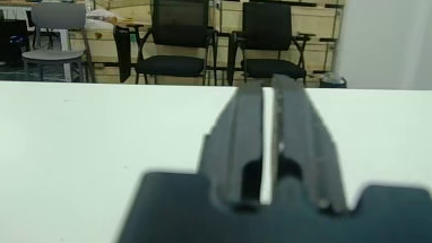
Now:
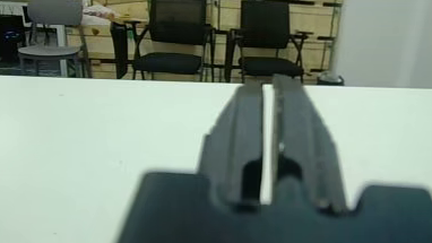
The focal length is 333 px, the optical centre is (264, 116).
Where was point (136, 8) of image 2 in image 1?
[138, 11]
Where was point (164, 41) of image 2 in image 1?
[167, 44]
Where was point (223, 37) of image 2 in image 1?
[225, 40]
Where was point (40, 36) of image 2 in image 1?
[43, 40]
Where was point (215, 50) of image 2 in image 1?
[217, 52]
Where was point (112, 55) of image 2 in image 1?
[115, 59]
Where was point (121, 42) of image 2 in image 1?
[124, 45]
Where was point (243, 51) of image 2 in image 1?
[245, 53]
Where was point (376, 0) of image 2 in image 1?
[377, 1]
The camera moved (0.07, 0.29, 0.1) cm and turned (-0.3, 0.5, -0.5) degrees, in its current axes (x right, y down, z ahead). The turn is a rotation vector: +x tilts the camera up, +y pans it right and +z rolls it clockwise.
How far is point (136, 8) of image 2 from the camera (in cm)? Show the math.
Same point in image 1: (138, 11)
Lens distortion: small
Corrected for the turn = (138, 11) rotated by (0.3, -0.5, 0.5) degrees = (135, 8)
Parallax in x = 135 − 136 = -1 px, too small to triangulate
Depth ≈ 252.6 cm
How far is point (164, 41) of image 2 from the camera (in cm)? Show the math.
Same point in image 1: (167, 44)
Lens distortion: small
Corrected for the turn = (167, 44) rotated by (0.3, -0.5, 0.5) degrees = (164, 41)
Parallax in x = 164 − 164 = 0 px, too small to triangulate
Depth ≈ 243.9 cm
